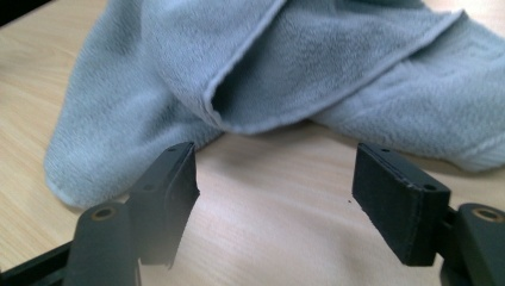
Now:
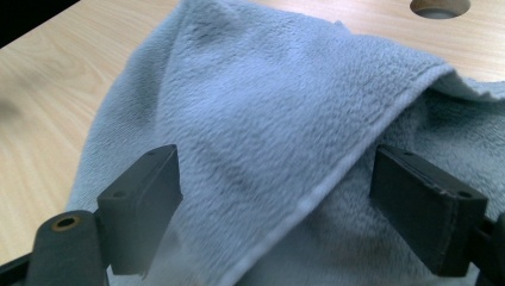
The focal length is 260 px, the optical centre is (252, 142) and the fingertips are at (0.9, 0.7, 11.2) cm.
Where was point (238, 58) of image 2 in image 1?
out of view
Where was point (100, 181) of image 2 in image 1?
[89, 100]
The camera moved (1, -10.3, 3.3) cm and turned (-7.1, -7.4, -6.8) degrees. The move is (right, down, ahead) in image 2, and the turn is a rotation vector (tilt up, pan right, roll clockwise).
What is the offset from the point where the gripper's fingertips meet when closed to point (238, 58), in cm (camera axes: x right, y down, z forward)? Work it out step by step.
Same point in image 1: out of view, so can't triangulate
Depth ≈ 16.8 cm
Right of the camera = (x - centre x) · depth / focal length = (238 - 252) · 16.8 / 260 = -0.9 cm
Down from the camera = (y - centre y) · depth / focal length = (58 - 142) · 16.8 / 260 = -5.4 cm
Offset = (right, down, depth) - fingertips = (-0.9, -5.4, 16.8) - (0.9, 0.7, 11.2) = (-1.8, -6.1, 5.6) cm
Between the fingers? no
